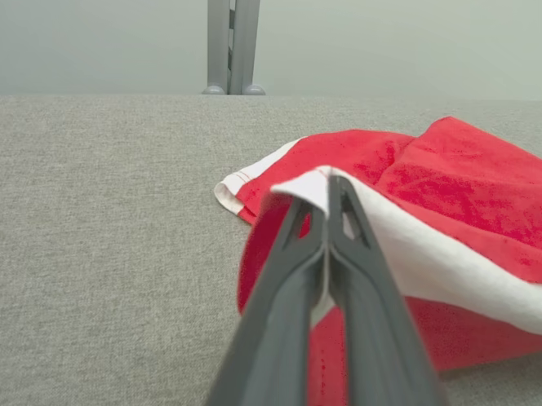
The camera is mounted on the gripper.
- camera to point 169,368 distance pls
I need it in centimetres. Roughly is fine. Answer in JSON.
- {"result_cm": 18}
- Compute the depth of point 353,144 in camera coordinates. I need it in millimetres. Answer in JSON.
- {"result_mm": 276}
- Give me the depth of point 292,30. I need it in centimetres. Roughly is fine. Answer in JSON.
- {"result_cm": 63}
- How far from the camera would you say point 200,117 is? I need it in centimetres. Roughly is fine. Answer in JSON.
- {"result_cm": 34}
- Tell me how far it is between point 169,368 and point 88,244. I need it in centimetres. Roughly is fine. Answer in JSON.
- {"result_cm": 8}
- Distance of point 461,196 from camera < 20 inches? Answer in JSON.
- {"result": true}
